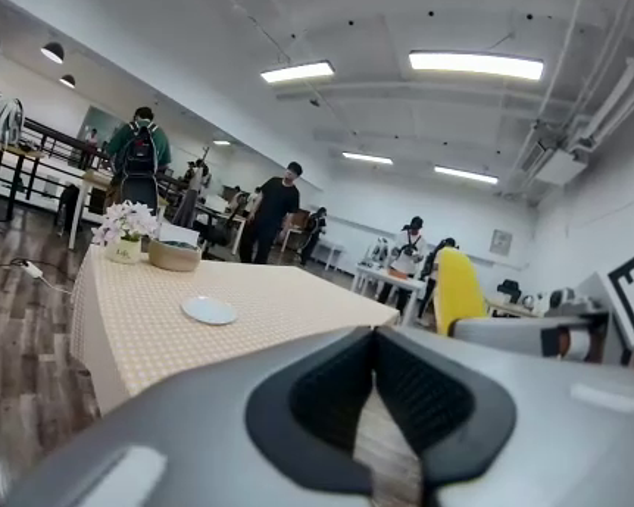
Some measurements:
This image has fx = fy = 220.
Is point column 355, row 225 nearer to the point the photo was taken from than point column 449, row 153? no
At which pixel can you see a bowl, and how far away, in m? column 174, row 256, 0.80 meters
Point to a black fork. I can't see the black fork here.
